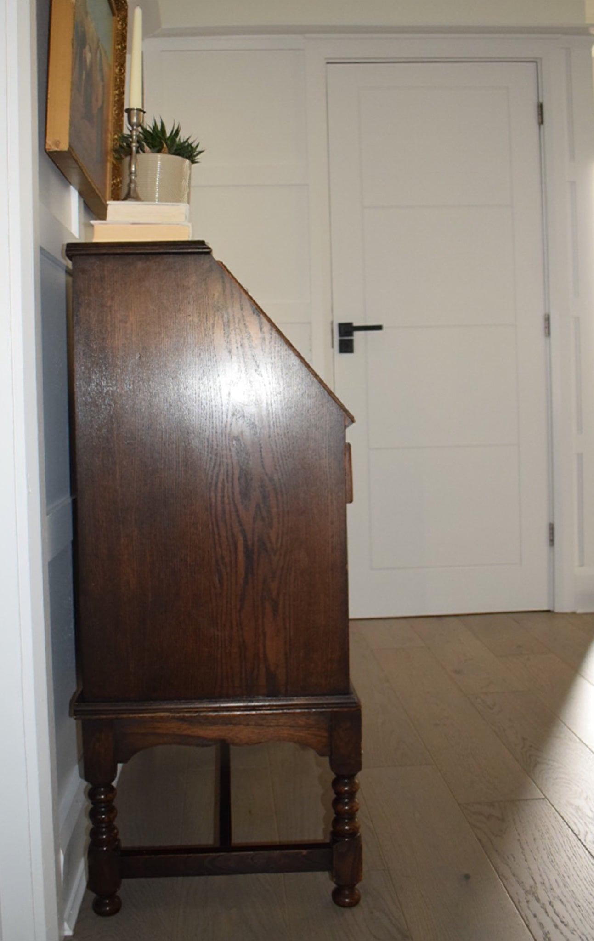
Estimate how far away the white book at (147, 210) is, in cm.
136.8
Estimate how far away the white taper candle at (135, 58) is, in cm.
151.2
